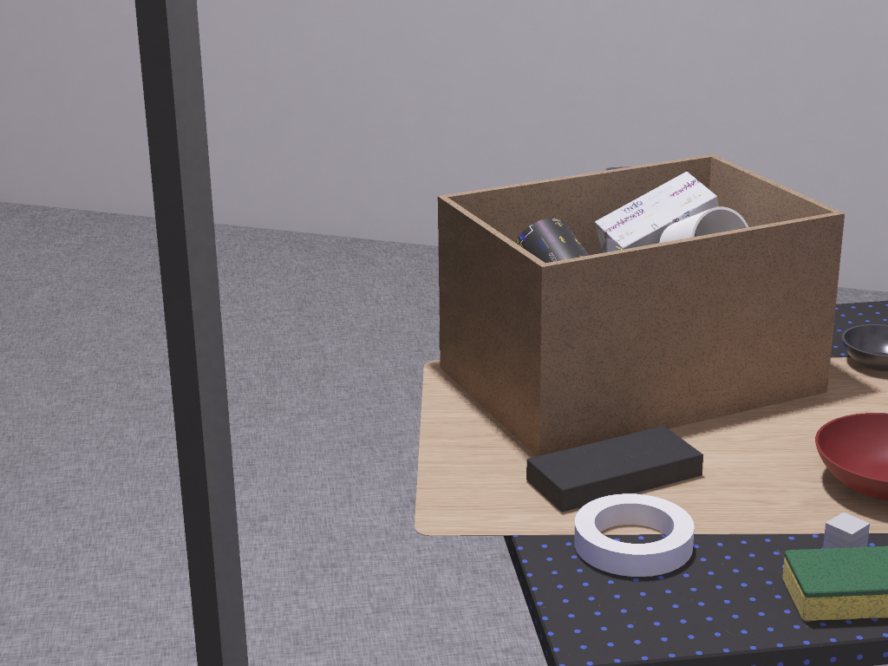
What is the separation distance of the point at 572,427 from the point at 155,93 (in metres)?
0.732

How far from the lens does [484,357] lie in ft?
5.527

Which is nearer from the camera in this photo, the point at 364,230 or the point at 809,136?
the point at 809,136

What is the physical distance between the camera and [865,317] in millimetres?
1944

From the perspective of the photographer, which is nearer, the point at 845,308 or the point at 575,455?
the point at 575,455

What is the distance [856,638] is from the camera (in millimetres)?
1287

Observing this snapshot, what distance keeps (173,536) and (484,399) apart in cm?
166.5

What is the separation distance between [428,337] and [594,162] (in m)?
0.848

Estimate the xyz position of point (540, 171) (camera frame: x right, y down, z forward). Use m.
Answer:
(0.303, -0.507, 4.657)

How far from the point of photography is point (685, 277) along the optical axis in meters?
1.591

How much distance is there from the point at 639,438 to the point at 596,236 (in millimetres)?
341

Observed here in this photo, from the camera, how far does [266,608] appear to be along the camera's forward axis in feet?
9.666

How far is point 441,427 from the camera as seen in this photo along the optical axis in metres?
1.668

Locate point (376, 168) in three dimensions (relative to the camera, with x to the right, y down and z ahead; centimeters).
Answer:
(-21.9, -53.5, 483.5)

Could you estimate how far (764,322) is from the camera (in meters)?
1.659

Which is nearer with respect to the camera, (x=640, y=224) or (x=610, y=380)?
(x=610, y=380)

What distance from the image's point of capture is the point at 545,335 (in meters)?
1.541
